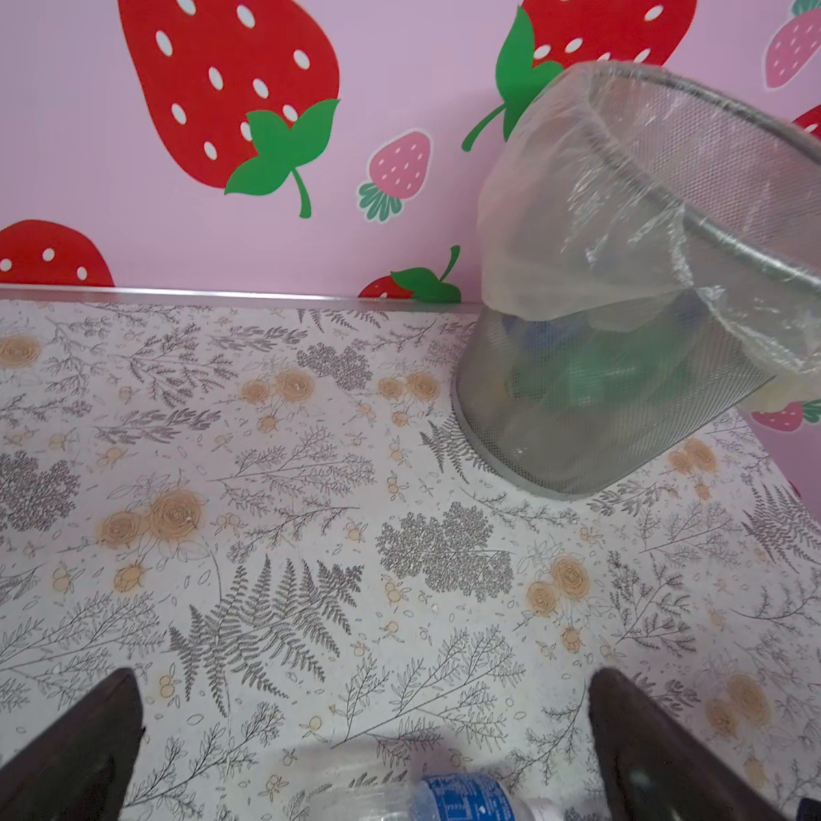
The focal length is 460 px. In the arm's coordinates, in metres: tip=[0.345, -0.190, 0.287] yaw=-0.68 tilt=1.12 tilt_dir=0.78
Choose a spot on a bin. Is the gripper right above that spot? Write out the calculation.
Bin: pixel (585, 397)
Where the gripper would land: (279, 757)
Gap right in the image ≈ 0.210 m
Gap up in the image ≈ 0.224 m
Image right, in the arm's axes = (cos(yaw), sin(yaw)) = (cos(-0.68), sin(-0.68)) = (0.778, -0.629)
Image up, in the arm's axes = (-sin(yaw), cos(yaw)) = (0.629, 0.778)
Move = gap right × image right + gap up × image up = 0.210 × (0.778, -0.629) + 0.224 × (0.629, 0.778) = (0.304, 0.042) m
Target = tip + move = (0.345, -0.190) + (0.304, 0.042) = (0.649, -0.148) m
Length of the move = √(0.304² + 0.042²) = 0.307 m
Lined up (within 0.02 m)? 0.307 ≥ 0.02, so no
